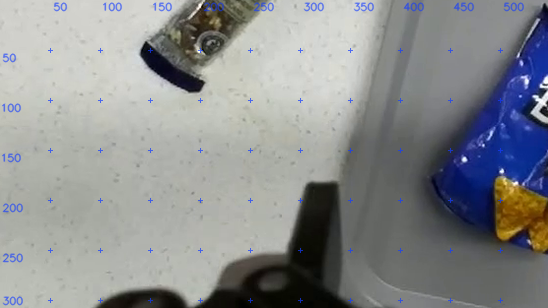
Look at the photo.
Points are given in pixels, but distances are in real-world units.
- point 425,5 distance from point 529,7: 6.7 cm
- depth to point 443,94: 46.9 cm
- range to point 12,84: 51.3 cm
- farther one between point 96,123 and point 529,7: point 96,123
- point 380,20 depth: 46.2 cm
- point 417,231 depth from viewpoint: 50.4 cm
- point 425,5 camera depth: 45.0 cm
